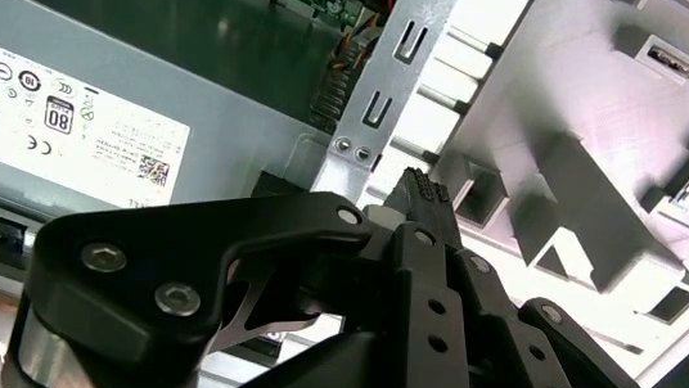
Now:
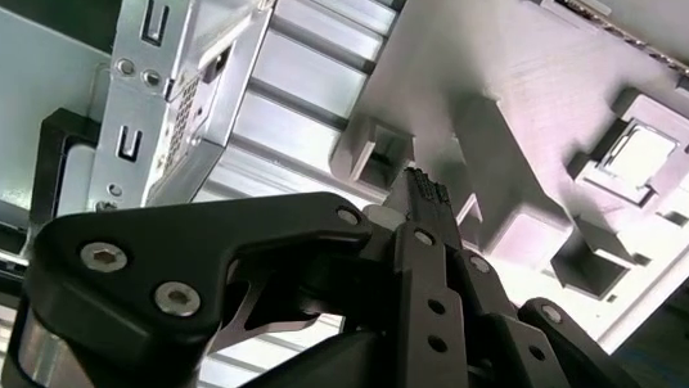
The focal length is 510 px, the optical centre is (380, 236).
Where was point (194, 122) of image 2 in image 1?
hidden
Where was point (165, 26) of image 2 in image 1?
[385, 112]
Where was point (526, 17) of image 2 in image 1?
[614, 66]
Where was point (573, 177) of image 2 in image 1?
[648, 211]
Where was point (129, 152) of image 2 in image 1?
hidden
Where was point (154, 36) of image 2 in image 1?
[374, 120]
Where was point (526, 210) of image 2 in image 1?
[646, 255]
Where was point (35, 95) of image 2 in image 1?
[241, 161]
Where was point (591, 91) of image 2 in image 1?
[669, 132]
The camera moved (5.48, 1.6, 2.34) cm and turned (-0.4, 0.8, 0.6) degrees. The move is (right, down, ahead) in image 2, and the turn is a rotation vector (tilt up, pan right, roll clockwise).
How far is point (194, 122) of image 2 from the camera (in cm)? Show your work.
Match in image 1: hidden, so can't triangulate
Depth by eye: about 28.0 cm
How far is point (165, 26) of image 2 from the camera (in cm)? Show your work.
Match in image 1: (385, 112)
Lens distortion: small
Without the rotation = (385, 112) rotated by (0.4, -0.8, -0.6) degrees = (377, 108)
Shift in x = 377 - 165 = 212 px
Pixels from centre = 377 - 380 = -3 px
Depth = (focal length * move right - pixels from centre * move ahead) / shift = (510 * 5.48 - (-3) * 2.34) / 212 = (2794.8 - (-7.02)) / 212 = 2801.82 / 212 = 13.2 cm
